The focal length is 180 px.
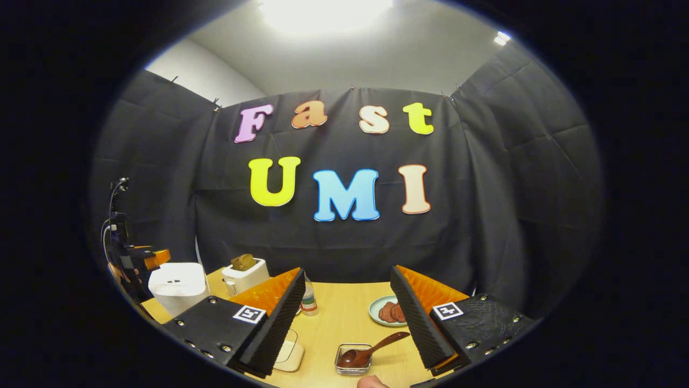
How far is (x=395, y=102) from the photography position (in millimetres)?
978

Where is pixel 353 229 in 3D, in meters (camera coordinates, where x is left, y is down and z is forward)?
(-0.040, 0.200, 0.919)

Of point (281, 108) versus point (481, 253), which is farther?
point (281, 108)

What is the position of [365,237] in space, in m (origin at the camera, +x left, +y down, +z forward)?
(-0.103, 0.249, 0.908)

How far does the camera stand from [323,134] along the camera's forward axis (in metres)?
0.974

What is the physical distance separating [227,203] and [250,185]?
0.227 meters

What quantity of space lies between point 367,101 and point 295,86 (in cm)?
195.7

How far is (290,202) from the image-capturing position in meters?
0.958

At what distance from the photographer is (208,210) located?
0.929m

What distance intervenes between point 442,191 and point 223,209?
1.358 meters

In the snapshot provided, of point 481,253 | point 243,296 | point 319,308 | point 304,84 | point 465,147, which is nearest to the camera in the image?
point 243,296

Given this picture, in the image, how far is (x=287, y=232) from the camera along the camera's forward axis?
0.945 meters

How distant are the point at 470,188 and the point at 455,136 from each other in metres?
0.404

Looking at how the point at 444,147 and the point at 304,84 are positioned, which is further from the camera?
the point at 304,84

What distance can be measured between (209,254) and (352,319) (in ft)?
3.723

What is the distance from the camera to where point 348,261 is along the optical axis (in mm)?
902

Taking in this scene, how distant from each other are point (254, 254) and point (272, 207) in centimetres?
37.2

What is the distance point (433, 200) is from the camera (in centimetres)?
88.4

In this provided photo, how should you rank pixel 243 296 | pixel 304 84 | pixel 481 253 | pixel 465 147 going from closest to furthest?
pixel 243 296 < pixel 481 253 < pixel 465 147 < pixel 304 84

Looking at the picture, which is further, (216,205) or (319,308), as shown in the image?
(216,205)

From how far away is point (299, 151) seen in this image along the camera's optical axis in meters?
0.963

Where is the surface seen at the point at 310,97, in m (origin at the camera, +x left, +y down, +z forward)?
(0.234, -0.750, 0.972)

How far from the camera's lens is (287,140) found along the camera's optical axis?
96.3cm
